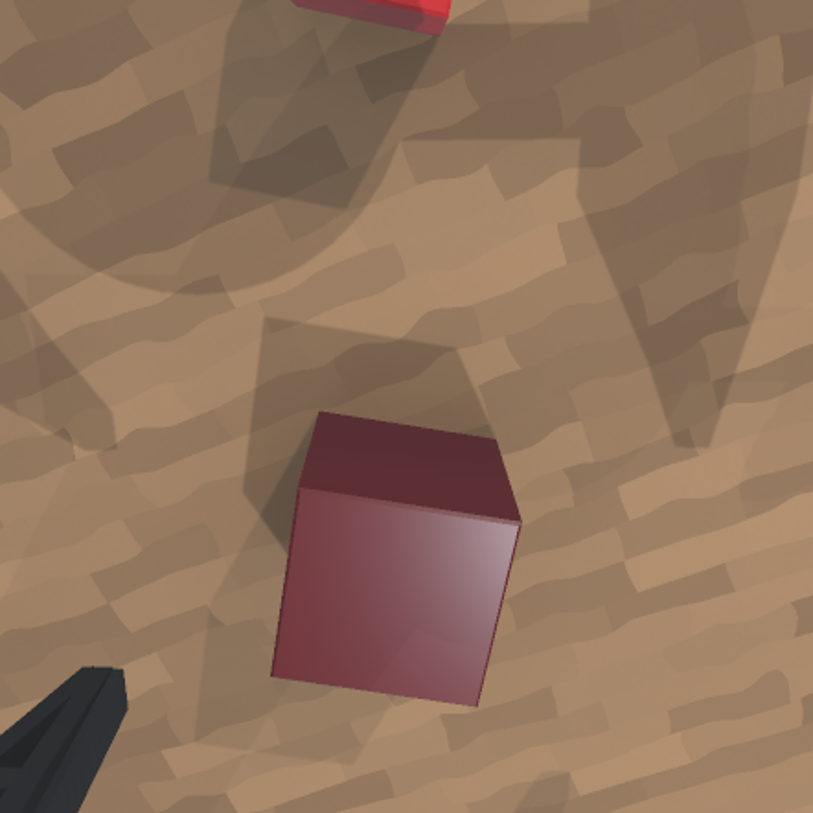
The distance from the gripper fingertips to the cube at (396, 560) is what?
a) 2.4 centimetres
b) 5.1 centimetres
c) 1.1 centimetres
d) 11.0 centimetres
a
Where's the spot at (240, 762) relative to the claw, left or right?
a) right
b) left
b
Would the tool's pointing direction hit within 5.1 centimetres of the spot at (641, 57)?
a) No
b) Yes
a
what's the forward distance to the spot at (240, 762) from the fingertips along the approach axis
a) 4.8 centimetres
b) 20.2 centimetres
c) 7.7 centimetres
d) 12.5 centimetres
a
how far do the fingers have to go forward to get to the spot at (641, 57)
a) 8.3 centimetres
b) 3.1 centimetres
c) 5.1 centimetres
c
